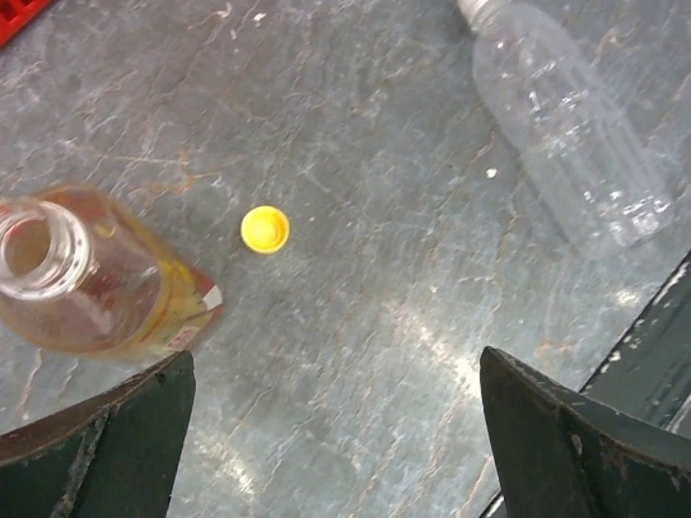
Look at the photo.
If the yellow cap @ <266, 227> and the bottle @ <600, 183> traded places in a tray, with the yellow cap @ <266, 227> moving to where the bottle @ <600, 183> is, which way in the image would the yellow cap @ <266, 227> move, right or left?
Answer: Right
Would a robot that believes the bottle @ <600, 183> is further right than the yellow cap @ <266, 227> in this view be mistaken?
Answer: No
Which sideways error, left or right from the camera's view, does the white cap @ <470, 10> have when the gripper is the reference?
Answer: Right
